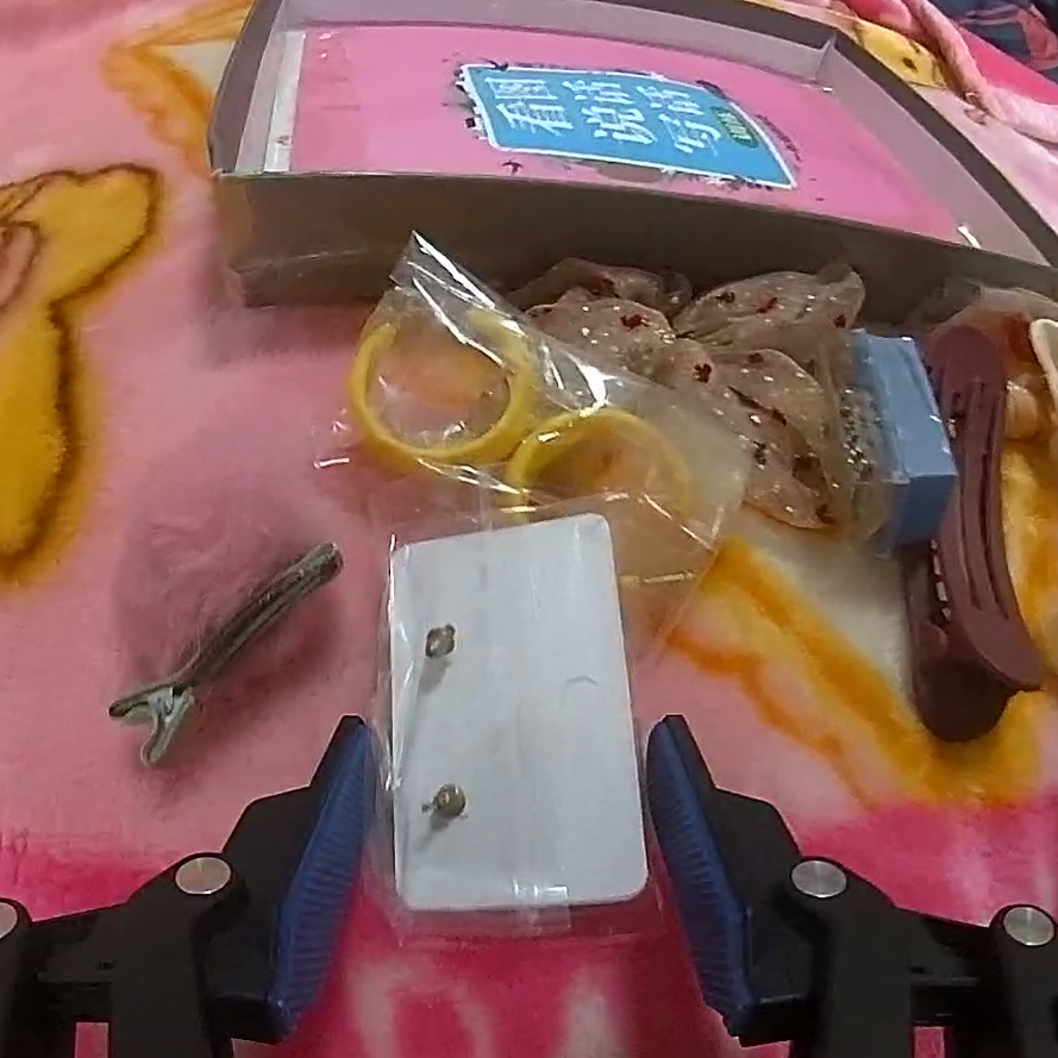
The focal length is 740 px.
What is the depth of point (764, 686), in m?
0.137
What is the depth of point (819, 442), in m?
0.153
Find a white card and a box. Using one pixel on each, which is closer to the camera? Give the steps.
White card: at (520, 719), depth ≈ 11.1 cm
Box: at (513, 112), depth ≈ 23.4 cm
Comparison: 11.1 < 23.4
Closer: white card
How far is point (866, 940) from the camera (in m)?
0.062
